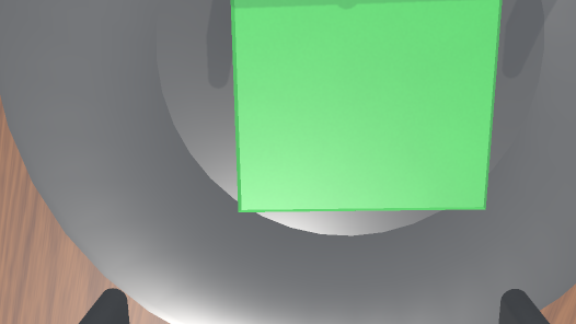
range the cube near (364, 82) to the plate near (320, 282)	9.6 centimetres.
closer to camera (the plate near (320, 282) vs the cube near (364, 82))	The cube.
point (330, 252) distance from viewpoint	19.6 centimetres.
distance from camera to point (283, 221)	19.6 centimetres.
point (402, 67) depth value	12.1 centimetres.
